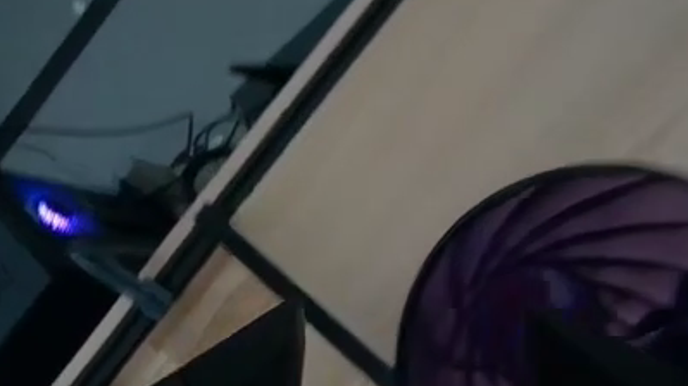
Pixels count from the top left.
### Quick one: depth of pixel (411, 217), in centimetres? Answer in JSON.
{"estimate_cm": 28.9}

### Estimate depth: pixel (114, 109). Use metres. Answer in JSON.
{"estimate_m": 1.471}

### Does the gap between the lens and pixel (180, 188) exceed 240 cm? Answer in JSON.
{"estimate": false}

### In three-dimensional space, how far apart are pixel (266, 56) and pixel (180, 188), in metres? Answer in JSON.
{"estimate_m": 0.387}

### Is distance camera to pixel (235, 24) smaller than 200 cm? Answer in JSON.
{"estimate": true}

